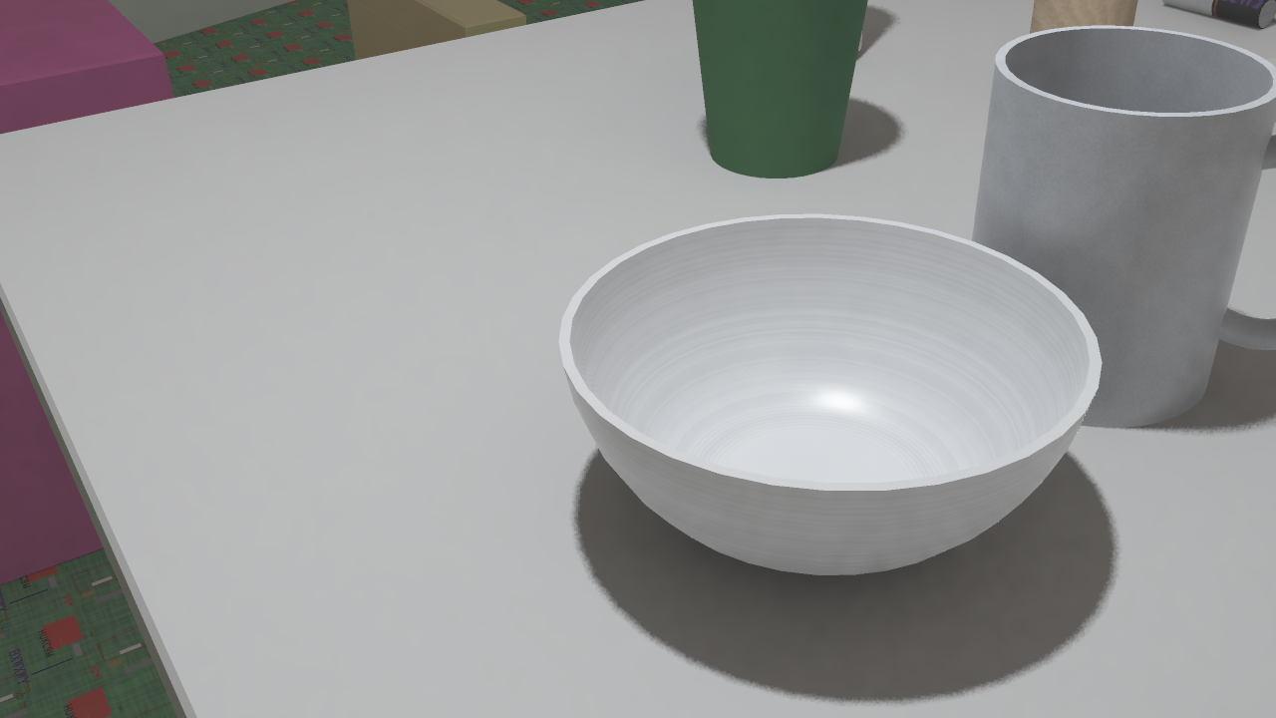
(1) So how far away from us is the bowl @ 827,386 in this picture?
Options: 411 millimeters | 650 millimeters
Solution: 411 millimeters
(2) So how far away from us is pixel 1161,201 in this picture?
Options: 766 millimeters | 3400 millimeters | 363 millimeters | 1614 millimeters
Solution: 363 millimeters
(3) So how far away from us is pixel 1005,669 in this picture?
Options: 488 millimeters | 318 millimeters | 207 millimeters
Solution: 318 millimeters
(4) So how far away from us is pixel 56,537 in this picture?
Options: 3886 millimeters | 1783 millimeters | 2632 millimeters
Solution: 1783 millimeters
